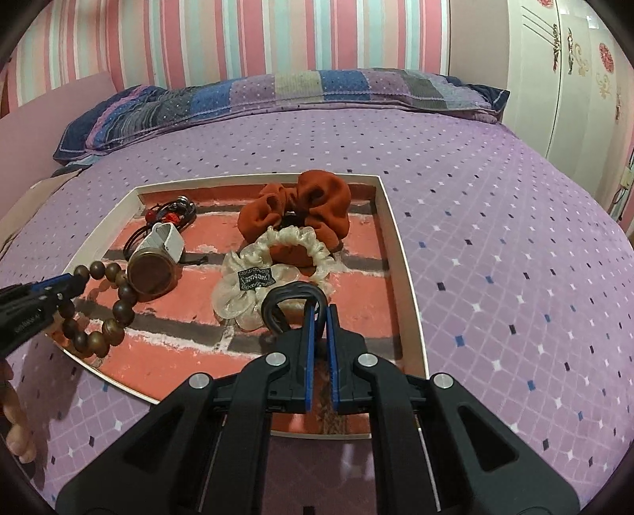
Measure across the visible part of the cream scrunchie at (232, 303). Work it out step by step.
Actual size ≈ 9.3 cm
Edges: (211, 300), (327, 249)
Size in the image = √((327 − 211)² + (300 − 249)²) = 127 px
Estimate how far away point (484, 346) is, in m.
0.135
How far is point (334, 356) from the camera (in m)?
0.079
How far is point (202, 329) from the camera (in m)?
0.159
